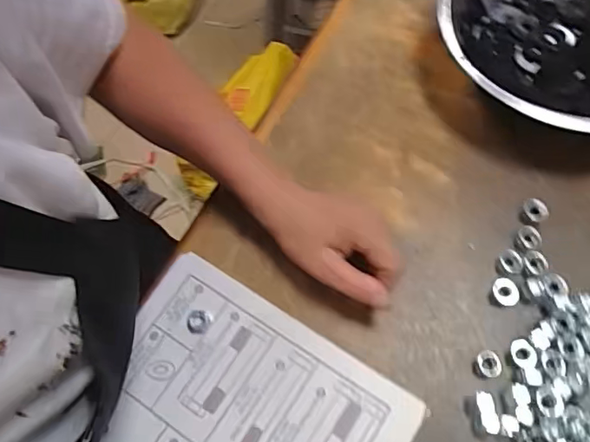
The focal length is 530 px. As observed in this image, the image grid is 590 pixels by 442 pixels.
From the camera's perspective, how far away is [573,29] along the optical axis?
54.0 centimetres

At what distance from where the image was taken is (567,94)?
504mm

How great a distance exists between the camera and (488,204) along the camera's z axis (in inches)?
18.31

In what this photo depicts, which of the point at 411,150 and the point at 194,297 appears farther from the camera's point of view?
the point at 411,150

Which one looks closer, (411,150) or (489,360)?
(489,360)

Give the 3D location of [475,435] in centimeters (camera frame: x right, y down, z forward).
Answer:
(13.5, 16.0, 39.3)

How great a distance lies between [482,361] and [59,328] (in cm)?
30.6

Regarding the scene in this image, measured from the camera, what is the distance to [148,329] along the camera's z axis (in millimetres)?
423

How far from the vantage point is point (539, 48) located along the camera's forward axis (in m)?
0.54

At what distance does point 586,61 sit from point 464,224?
0.22 meters

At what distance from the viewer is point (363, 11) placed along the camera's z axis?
56.5 centimetres

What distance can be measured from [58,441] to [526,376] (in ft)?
1.07

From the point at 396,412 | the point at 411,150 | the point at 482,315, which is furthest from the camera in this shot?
the point at 411,150

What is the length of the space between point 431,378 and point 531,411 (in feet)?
0.24

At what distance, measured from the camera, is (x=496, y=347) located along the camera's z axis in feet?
1.36

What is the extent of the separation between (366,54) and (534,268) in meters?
0.27

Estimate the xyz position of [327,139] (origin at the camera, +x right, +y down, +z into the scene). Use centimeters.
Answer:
(3.1, -7.7, 49.9)

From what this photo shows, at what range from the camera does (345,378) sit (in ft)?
1.30

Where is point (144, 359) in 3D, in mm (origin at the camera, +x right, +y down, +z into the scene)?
(-118, 109, 414)

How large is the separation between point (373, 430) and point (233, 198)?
0.22m

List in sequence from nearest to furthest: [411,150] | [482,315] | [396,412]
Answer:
[396,412] → [482,315] → [411,150]

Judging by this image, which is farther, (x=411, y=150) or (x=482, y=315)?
(x=411, y=150)

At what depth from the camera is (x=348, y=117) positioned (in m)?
0.51
